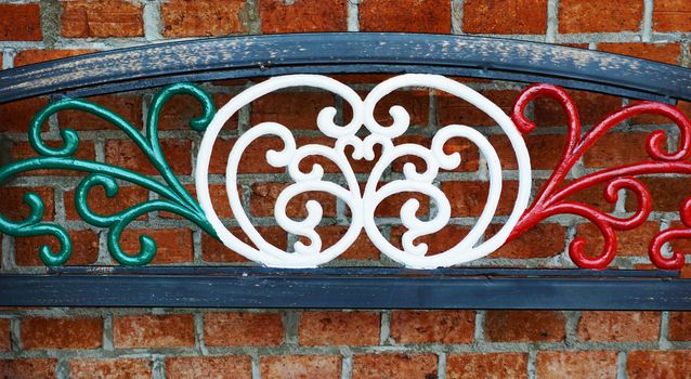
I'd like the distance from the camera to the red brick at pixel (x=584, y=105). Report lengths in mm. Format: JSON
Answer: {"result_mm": 1975}
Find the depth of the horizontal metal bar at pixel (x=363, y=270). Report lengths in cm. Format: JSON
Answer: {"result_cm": 184.4}
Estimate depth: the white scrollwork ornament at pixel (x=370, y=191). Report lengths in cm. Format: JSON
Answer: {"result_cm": 180.7}
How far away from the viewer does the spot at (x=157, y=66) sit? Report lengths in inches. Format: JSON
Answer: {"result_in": 70.3}
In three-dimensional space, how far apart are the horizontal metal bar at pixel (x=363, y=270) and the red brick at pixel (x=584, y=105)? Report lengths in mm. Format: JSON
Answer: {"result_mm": 547}
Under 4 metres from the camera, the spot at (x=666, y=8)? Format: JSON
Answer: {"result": true}
